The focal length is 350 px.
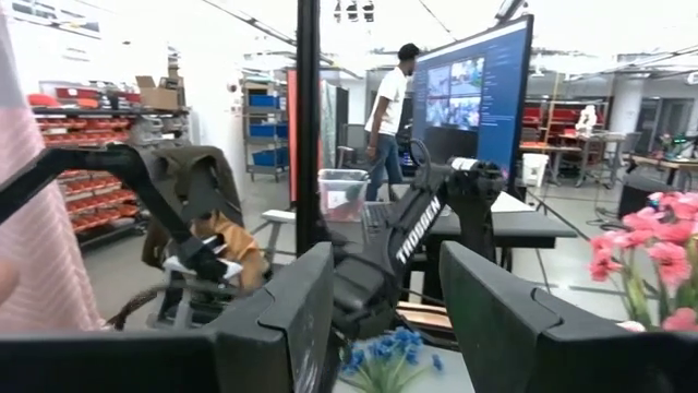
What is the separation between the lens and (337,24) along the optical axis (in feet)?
16.683

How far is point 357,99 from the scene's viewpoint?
5.627 metres

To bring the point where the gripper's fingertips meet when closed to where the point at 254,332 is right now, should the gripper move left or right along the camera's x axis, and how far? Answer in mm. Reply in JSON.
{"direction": "left", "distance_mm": 26}

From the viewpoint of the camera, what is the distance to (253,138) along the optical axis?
568.0cm

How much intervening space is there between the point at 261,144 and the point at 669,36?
5776 mm

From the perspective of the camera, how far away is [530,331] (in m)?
0.061

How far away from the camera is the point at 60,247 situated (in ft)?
5.808

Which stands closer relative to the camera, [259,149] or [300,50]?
[300,50]

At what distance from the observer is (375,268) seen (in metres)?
0.374

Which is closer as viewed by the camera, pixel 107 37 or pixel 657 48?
pixel 107 37

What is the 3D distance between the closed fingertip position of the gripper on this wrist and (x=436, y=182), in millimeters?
337

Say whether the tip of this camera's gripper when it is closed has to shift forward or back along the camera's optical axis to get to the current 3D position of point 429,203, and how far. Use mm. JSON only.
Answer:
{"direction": "forward", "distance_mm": 313}

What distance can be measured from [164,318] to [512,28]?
1.563 meters

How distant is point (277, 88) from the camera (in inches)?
218.69

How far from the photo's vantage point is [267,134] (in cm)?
573.1

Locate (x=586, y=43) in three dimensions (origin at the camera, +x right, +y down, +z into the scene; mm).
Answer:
(3069, -2049, 4607)

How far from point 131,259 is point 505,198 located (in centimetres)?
330.3

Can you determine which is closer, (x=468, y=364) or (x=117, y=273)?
(x=468, y=364)

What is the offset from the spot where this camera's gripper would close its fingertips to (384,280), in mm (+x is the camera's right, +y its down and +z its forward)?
(21, 64, 252)

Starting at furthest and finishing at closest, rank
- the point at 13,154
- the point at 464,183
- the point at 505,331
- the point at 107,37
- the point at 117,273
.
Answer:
the point at 107,37, the point at 117,273, the point at 13,154, the point at 464,183, the point at 505,331

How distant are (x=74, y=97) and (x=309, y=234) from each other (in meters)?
3.911

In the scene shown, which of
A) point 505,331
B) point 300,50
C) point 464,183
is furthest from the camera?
point 300,50

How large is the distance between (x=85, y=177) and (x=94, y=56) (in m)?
1.486

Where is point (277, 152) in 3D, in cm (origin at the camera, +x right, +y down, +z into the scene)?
(-124.1, -76.4, 581.6)

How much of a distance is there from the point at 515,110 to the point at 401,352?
0.627m

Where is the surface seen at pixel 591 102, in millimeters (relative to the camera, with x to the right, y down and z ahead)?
(3421, -1387, 5024)

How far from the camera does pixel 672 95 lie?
15.234 feet
